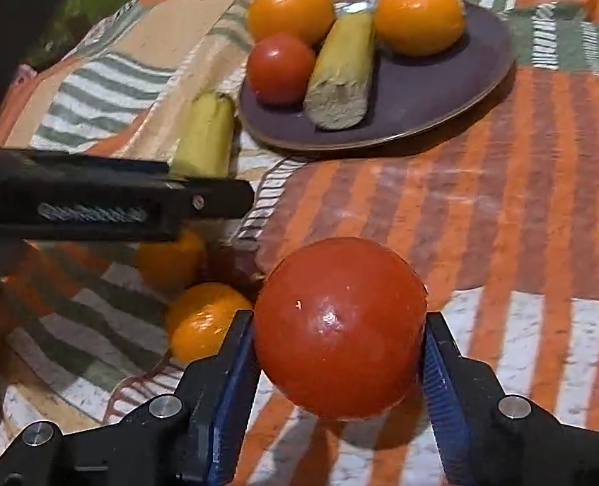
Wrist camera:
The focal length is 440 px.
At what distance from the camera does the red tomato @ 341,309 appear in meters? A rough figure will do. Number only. 0.09
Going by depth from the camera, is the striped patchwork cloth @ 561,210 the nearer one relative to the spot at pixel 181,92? yes
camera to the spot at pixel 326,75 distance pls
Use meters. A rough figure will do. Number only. 0.24
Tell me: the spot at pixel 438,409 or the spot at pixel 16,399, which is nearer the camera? spot at pixel 438,409
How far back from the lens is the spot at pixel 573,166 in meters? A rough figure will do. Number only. 0.18
